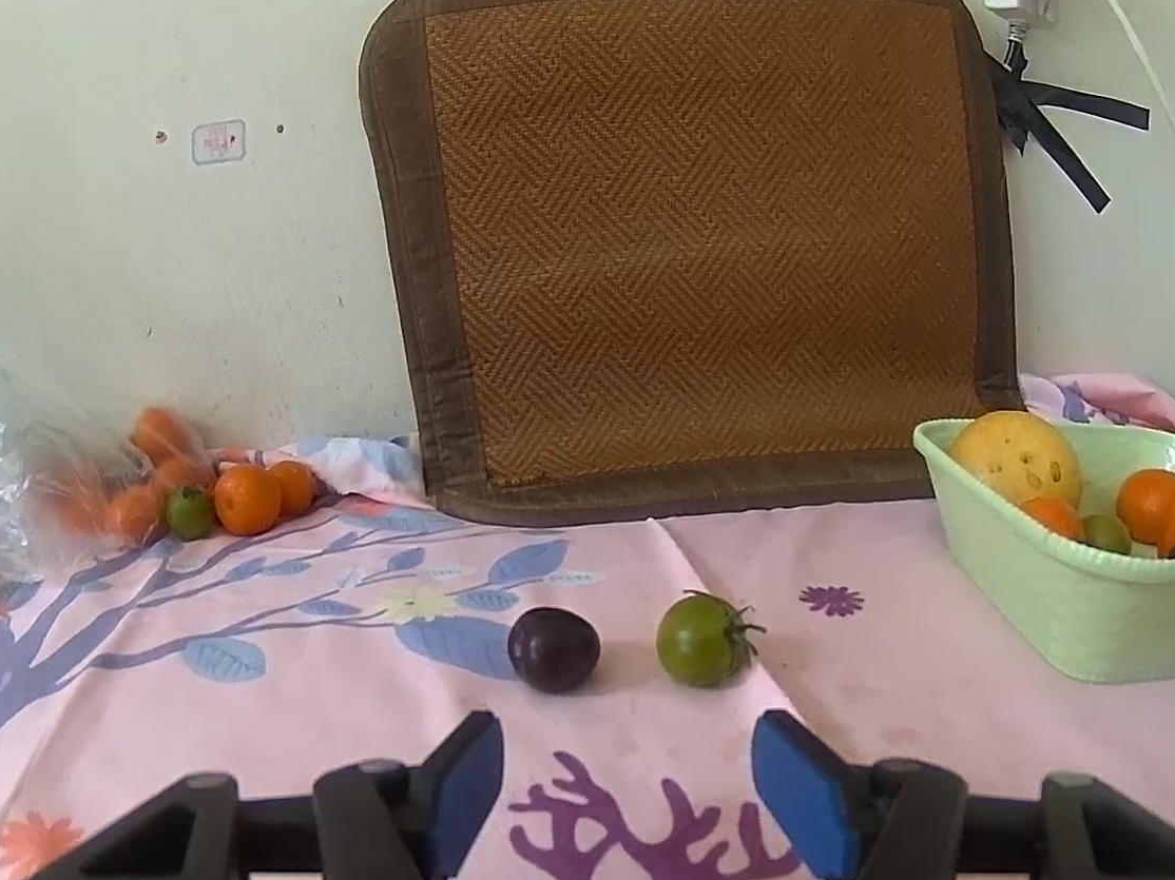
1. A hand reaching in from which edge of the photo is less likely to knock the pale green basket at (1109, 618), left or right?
left
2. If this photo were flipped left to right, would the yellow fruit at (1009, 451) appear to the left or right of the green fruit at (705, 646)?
left
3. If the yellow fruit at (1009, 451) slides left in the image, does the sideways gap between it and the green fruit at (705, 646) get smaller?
yes
